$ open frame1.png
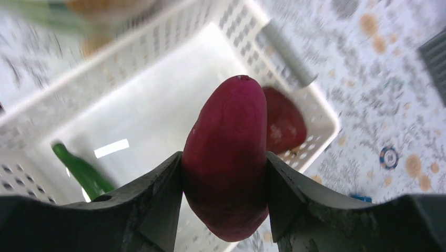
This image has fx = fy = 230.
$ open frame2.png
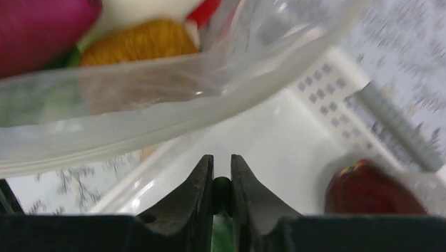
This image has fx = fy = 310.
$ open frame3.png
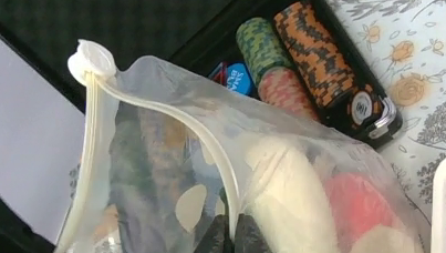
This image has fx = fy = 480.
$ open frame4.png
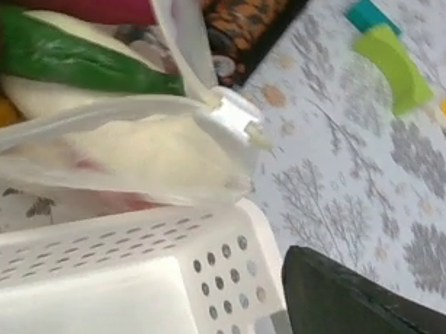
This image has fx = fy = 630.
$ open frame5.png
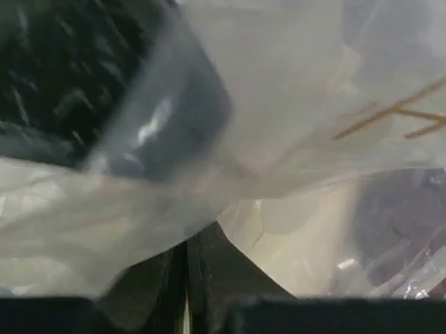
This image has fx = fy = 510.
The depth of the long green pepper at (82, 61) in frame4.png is 10.0 inches.
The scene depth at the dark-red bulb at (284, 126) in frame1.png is 9.8 inches.
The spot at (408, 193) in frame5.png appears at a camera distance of 12.9 inches.
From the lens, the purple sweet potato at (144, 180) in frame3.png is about 7.2 inches away.
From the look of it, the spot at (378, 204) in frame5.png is 12.9 inches from the camera.
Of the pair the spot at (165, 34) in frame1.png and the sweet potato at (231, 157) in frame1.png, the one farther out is the spot at (165, 34) in frame1.png.
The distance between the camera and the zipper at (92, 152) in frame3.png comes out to 7.2 inches.
